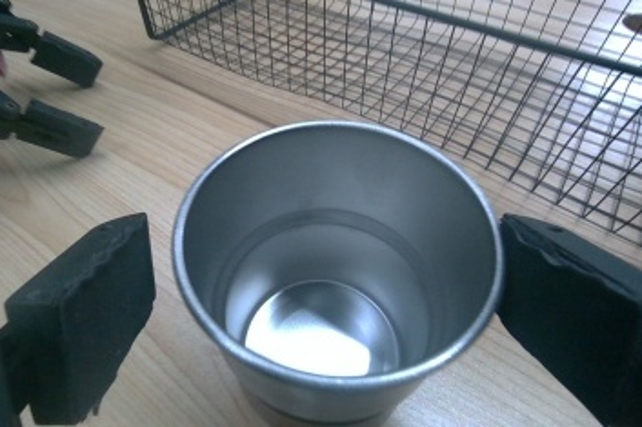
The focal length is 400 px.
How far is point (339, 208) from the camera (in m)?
0.144
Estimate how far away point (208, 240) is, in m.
0.103
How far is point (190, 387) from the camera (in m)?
0.152
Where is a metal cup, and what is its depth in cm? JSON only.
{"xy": [337, 244], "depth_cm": 15.3}
